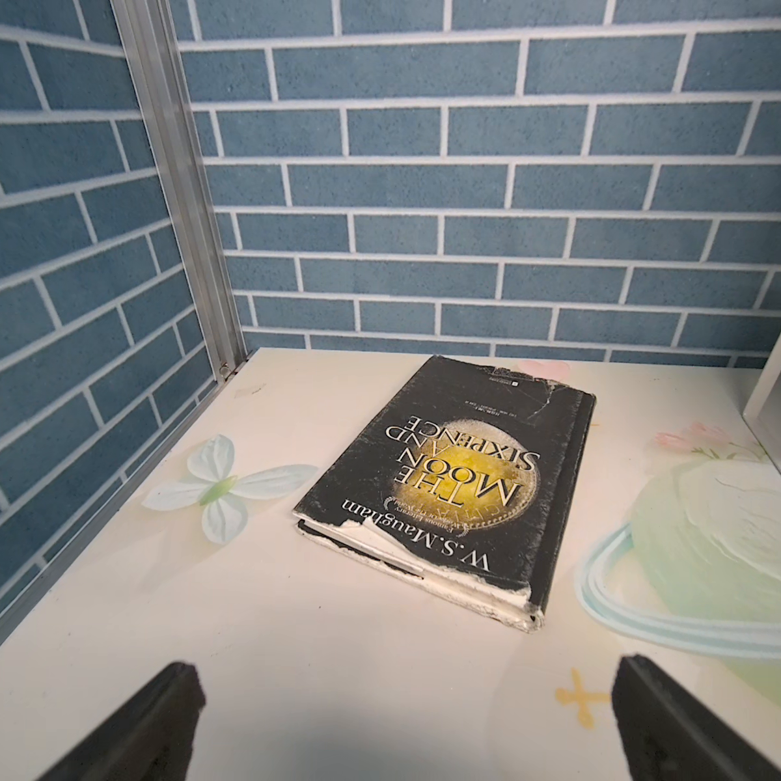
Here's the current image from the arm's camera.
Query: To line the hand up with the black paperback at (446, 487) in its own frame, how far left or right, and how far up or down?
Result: right by 2.6 cm; down by 7.9 cm
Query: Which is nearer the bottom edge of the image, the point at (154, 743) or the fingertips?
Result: the point at (154, 743)
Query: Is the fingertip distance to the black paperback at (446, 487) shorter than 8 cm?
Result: no
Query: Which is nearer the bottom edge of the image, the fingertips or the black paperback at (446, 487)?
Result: the fingertips
